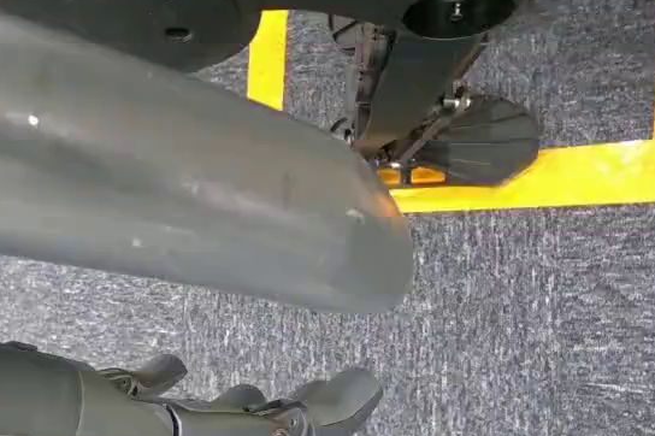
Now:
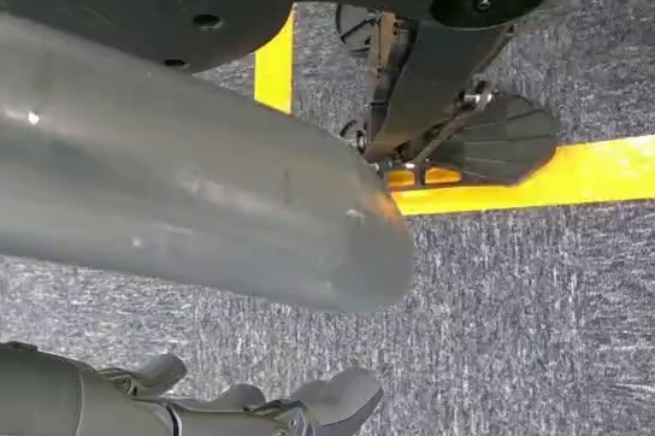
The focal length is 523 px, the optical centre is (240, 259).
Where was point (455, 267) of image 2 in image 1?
[438, 266]
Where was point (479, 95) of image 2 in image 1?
[458, 100]
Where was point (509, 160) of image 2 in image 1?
[493, 162]
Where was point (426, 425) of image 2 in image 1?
[405, 419]
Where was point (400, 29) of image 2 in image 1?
[380, 35]
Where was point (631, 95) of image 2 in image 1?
[612, 102]
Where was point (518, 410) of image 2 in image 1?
[493, 406]
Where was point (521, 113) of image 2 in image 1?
[506, 116]
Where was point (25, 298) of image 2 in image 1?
[19, 285]
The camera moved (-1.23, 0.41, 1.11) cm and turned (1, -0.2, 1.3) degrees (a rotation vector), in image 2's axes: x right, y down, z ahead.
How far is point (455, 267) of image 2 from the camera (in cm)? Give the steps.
In image 1: (438, 266)
Lens distortion: small
Without the rotation = (438, 266) rotated by (-1, 0.2, -1.3) degrees = (440, 271)
Shift in x = 440 - 455 = -15 px
Pixels from centre = 440 - 240 = 200 px
Depth = (focal length × move right - pixels from centre × move ahead) / shift = (523 × (-1.23) - 200 × 1.11) / (-15) = (-643.29 - 222) / (-15) = -865.29 / (-15) = 57.7 cm
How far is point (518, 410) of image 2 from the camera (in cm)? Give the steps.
In image 1: (493, 406)
Lens distortion: small
Without the rotation = (493, 406) rotated by (-1, 0.2, -1.3) degrees = (500, 410)
Shift in x = 500 - 518 = -18 px
Pixels from centre = 500 - 240 = 260 px
Depth = (focal length × move right - pixels from centre × move ahead) / shift = (523 × (-1.23) - 260 × 1.11) / (-18) = (-643.29 - 288.6) / (-18) = -931.89 / (-18) = 51.8 cm
